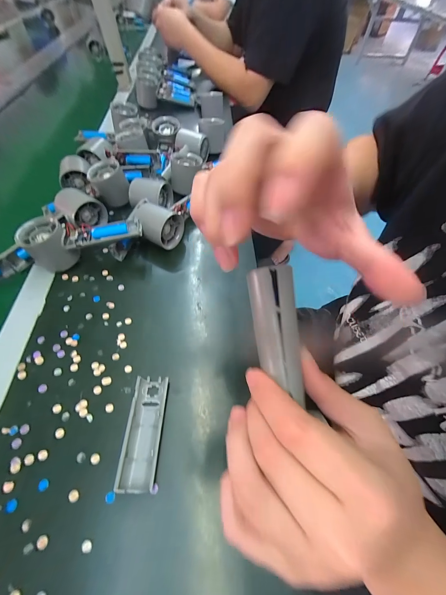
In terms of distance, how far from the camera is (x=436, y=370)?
20.2 centimetres

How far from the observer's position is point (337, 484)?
106 mm

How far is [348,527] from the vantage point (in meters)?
0.099

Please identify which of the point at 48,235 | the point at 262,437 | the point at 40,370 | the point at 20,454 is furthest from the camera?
the point at 48,235

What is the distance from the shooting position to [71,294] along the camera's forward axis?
348mm

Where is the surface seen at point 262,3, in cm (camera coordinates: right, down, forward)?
(10.6, -78.3, 70.0)

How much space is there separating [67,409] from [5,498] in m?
0.081

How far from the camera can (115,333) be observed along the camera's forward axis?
31.2 centimetres

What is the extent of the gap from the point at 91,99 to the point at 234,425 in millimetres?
1412

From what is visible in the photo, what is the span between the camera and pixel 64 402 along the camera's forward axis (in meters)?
0.262

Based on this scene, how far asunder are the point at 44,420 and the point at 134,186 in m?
0.367

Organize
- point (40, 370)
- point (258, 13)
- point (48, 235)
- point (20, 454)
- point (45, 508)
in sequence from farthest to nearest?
point (258, 13) → point (48, 235) → point (40, 370) → point (20, 454) → point (45, 508)

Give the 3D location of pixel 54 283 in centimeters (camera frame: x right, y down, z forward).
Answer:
(-24.6, -1.8, 36.0)

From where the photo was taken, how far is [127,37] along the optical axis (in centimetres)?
137.9

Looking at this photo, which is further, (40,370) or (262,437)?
(40,370)

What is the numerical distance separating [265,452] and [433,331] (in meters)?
0.190

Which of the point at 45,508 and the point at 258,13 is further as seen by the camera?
the point at 258,13

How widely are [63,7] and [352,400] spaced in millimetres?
2756

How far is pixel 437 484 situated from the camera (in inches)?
7.97

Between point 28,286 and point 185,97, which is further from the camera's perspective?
point 185,97

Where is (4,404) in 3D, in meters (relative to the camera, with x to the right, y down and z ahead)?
(-0.237, 0.117, 0.259)

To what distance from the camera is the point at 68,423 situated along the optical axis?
25.0cm

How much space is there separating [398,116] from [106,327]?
16.68 inches
